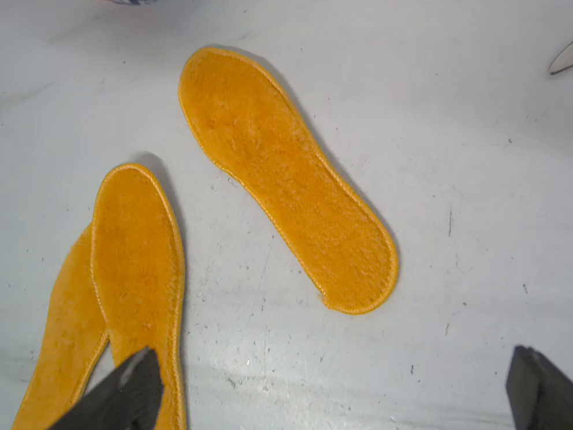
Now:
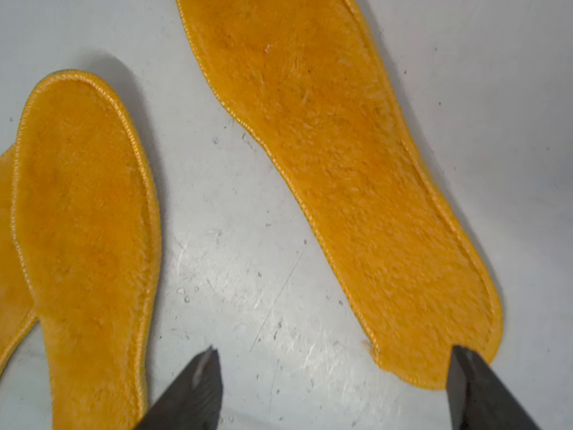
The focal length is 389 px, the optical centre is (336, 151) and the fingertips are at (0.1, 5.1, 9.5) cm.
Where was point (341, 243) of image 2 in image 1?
[291, 227]
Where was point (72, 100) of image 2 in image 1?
[125, 181]
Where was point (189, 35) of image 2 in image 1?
[191, 126]
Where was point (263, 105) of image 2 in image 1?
[236, 155]
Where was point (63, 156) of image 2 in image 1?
[121, 217]
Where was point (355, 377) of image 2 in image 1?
[316, 322]
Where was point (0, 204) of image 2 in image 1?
[83, 262]
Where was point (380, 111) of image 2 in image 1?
[300, 139]
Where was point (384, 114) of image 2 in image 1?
[303, 141]
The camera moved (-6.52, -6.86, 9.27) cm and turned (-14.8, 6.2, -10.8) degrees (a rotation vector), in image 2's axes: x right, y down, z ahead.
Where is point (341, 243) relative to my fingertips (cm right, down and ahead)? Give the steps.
Same point in image 1: (291, 227)
Lens distortion: small
Corrected for the turn = (291, 227) rotated by (14.8, -6.2, 10.8) degrees = (244, 113)
Parallax in y = 113 - 243 = -130 px
Pixels from centre = 113 - 151 = -38 px
Depth = (focal length * move down - pixels from centre * move ahead) / parallax = (389 * (-6.86) - (-38) * 9.27) / (-130) = (-2668.54 - (-352.26)) / (-130) = -2316.28 / (-130) = 17.8 cm
Right of the camera ~ 0.2 cm
Down from the camera ~ 3.9 cm
From the fingertips = (right, down, depth) - fingertips = (0.2, 3.9, 17.8) - (0.1, 5.1, 9.5) = (0.1, -1.2, 8.3) cm
Is that point where the fingertips would close? no
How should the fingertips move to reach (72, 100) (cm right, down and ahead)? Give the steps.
Same point in image 1: (125, 181)
Lens distortion: small, but non-square pixels can throw off triangulation
Depth by eye ~ 20.3 cm
Right of the camera ~ -13.8 cm
Down from the camera ~ -2.5 cm
From the fingertips = (right, down, depth) - fingertips = (-13.8, -2.5, 20.3) - (0.1, 5.1, 9.5) = (-13.9, -7.6, 10.8) cm
Is that point where the fingertips would close? no
